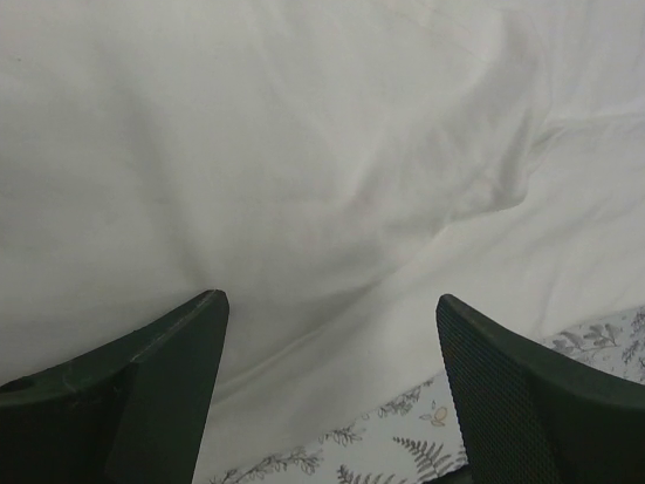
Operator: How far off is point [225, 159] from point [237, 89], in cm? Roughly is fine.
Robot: 2
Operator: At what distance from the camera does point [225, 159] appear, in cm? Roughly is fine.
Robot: 14
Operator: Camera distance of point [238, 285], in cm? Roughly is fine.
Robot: 16
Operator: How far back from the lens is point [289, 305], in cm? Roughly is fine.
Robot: 17
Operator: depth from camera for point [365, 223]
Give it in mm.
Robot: 172
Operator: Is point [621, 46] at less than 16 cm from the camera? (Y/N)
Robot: N
